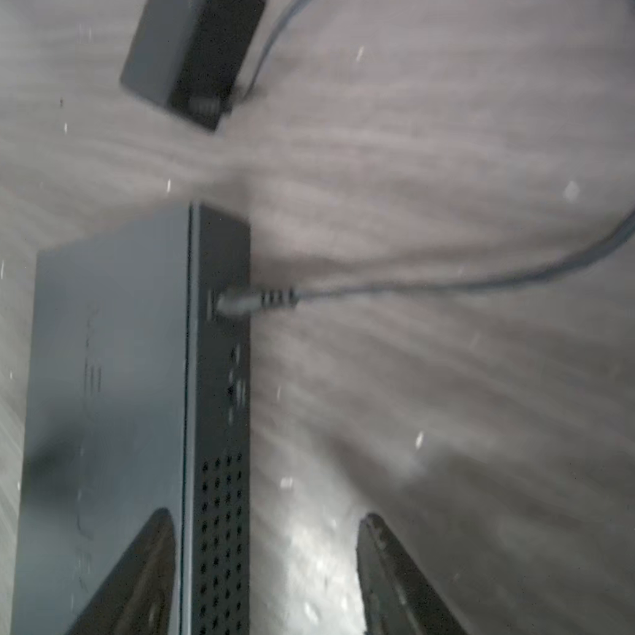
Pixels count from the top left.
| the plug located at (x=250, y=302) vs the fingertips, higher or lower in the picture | higher |
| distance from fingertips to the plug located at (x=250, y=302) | 6 cm |
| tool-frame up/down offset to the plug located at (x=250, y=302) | up 3 cm |
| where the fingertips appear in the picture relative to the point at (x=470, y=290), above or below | below |
